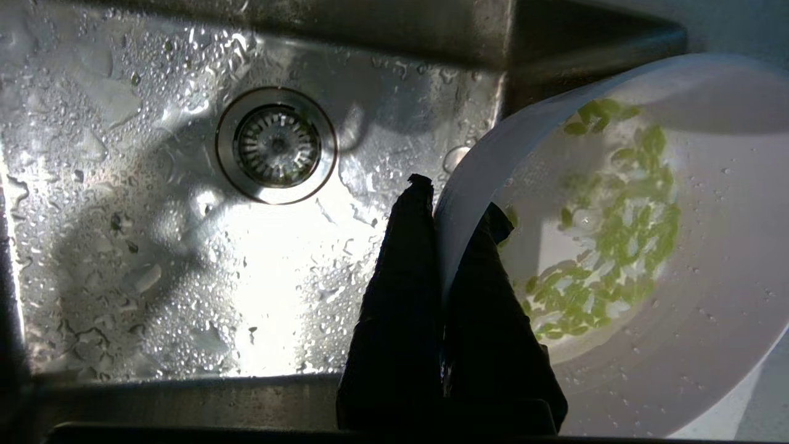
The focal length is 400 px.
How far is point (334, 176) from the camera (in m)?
0.423
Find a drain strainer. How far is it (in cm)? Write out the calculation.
Pixel: (275, 133)
Opposite edges: (216, 145), (336, 145)
Size in pixels = 336 - 216 = 120 px
True size ~ 11.7 cm
Depth = focal length * true size / size in pixels = 400 * 11.7 / 120 = 39.0 cm
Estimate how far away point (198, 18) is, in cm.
35.6
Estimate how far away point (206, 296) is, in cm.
43.2
